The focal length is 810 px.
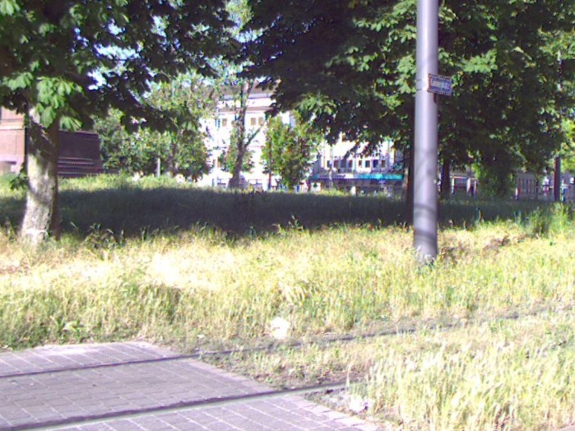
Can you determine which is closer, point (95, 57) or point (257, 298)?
point (257, 298)

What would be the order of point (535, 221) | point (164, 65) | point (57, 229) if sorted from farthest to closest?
point (535, 221)
point (57, 229)
point (164, 65)

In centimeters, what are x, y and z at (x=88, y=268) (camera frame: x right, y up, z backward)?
(-248, -63, -998)

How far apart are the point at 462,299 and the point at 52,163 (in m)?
6.17

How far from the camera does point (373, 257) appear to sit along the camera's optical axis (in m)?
10.9

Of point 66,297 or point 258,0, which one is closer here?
point 66,297

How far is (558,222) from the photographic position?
58.2ft

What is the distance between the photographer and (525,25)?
67.4 feet

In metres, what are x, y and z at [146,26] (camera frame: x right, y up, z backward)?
(-2.01, 2.57, -11.33)

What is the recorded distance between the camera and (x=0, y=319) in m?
7.43

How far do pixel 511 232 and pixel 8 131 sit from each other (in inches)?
1102

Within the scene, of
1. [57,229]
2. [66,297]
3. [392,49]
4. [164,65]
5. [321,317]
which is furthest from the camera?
[392,49]

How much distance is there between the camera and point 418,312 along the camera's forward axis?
386 inches

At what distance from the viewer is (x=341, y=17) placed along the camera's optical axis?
48.4 ft

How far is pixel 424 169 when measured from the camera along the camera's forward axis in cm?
1215

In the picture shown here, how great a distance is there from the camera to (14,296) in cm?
793

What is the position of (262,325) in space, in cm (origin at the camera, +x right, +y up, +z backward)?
(-27, -111, -859)

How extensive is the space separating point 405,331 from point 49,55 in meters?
5.41

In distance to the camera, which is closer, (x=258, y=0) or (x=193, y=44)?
(x=193, y=44)

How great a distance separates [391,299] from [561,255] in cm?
514

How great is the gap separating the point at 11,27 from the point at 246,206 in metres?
12.1

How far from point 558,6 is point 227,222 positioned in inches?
344

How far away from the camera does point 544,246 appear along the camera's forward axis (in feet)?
44.7
